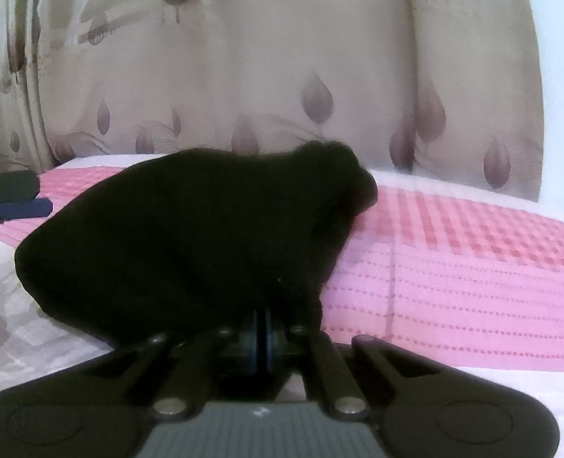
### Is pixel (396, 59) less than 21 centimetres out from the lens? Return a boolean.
false

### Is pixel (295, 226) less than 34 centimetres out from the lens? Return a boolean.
true

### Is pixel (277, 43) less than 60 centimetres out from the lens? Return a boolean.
true

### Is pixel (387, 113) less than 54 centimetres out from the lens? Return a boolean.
true

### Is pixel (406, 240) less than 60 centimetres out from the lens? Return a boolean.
true

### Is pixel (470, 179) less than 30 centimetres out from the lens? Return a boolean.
false

